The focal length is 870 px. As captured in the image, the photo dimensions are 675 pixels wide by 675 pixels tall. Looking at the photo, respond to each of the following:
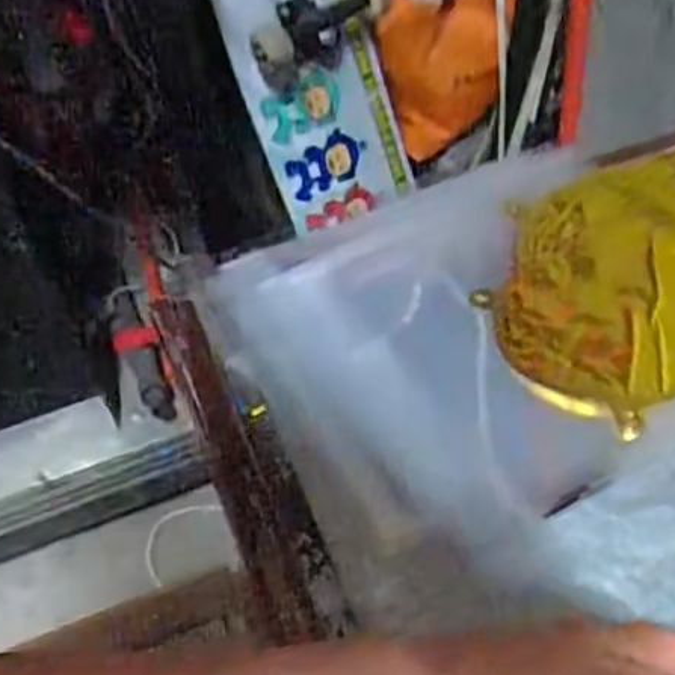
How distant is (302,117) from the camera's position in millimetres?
1154

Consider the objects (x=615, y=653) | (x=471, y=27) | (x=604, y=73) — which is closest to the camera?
(x=615, y=653)

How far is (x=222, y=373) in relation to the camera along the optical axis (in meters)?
0.467

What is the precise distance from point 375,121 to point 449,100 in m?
0.298

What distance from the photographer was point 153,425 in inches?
50.01

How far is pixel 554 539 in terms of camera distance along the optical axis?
37.9 cm

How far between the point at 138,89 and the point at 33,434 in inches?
21.12

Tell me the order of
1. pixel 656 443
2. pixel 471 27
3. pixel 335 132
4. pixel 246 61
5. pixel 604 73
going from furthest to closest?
pixel 471 27 → pixel 335 132 → pixel 246 61 → pixel 604 73 → pixel 656 443

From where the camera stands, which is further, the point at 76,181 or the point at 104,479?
the point at 104,479

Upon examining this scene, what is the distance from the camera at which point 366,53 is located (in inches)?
46.72

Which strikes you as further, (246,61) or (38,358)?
(38,358)

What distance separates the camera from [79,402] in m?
1.246

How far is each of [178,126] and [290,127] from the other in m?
0.178

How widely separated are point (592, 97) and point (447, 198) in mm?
451

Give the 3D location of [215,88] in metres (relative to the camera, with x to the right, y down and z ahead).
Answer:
(-0.133, -0.272, 0.960)

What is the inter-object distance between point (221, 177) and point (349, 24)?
0.837 feet

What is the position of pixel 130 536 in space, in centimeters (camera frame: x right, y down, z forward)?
(-30.7, 29.7, 130.5)

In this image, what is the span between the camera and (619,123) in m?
0.866

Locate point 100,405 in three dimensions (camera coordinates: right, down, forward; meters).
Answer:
(-0.335, 0.096, 1.245)

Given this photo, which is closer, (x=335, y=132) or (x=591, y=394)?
(x=591, y=394)

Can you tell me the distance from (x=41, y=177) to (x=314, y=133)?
0.353 metres

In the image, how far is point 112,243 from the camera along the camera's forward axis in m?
1.231

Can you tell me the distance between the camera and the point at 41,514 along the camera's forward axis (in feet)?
3.913
